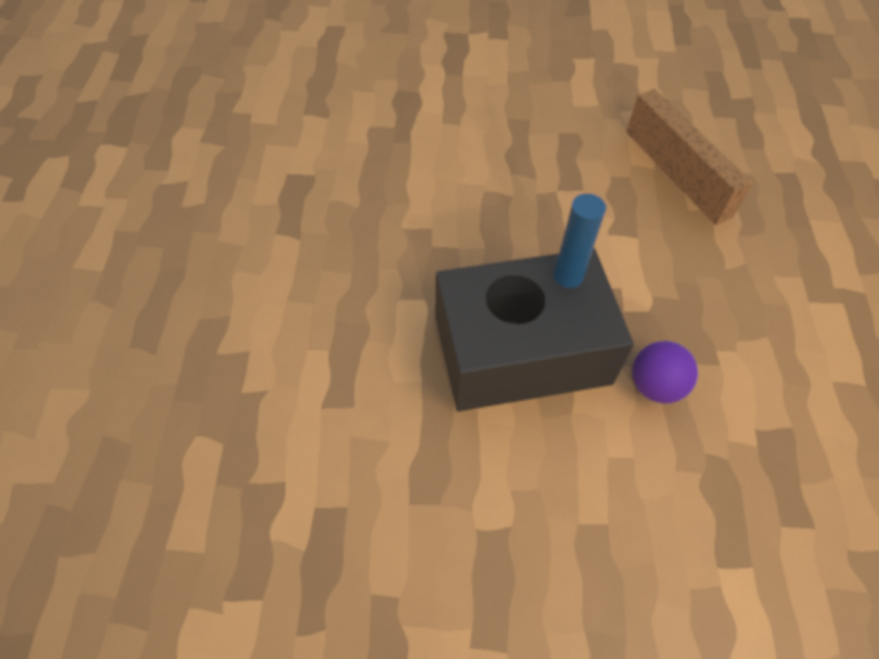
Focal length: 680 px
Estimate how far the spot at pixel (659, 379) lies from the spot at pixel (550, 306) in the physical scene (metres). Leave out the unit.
0.080
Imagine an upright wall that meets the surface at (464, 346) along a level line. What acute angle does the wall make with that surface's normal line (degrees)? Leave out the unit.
0
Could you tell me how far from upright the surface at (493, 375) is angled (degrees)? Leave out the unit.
0
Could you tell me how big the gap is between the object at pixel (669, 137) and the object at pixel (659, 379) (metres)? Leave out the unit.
0.136
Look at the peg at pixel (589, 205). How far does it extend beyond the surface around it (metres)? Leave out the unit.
0.064
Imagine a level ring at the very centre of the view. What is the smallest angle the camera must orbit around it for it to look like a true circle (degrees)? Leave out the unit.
32
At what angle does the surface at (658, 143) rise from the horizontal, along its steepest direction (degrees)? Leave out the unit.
90
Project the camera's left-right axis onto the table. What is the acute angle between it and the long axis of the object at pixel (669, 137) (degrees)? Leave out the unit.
62
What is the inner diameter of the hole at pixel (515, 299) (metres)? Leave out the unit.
0.037
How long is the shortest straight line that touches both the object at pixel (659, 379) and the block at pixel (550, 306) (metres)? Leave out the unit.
0.008
